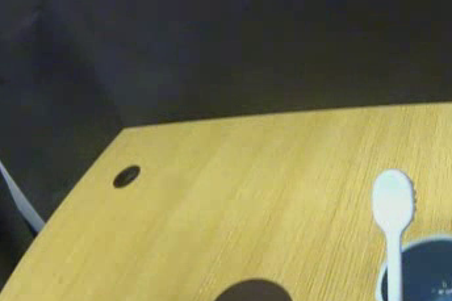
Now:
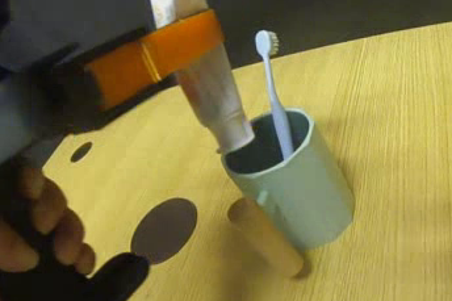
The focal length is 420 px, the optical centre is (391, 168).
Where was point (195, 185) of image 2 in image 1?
[285, 268]
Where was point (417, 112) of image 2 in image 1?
out of view
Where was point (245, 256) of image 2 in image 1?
out of view
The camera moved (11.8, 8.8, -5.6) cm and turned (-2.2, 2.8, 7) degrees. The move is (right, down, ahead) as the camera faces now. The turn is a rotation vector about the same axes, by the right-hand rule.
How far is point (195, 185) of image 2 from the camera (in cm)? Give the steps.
Same point in image 1: (285, 268)
Lens distortion: too large to triangulate
Estimated depth: about 46.6 cm
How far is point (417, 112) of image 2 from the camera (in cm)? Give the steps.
Same point in image 1: out of view, so can't triangulate
Estimated depth: about 44.5 cm
